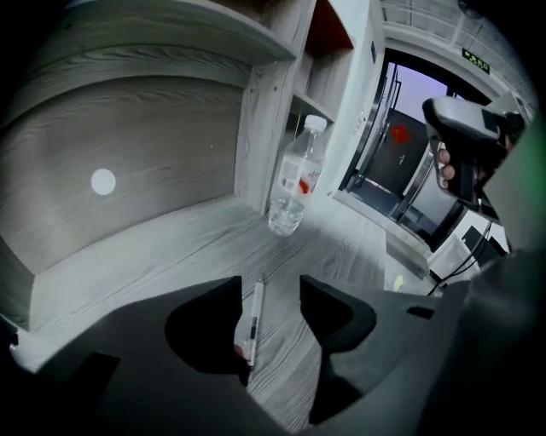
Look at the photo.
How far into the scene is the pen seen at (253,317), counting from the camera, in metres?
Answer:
0.146 metres
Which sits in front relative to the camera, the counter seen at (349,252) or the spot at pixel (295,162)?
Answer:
The spot at pixel (295,162)
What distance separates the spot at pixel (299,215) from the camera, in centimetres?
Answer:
24.9 centimetres
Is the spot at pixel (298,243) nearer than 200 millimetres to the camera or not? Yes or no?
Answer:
No
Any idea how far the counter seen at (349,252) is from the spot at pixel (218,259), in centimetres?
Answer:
28.3 centimetres
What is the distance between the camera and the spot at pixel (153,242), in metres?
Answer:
0.194 metres
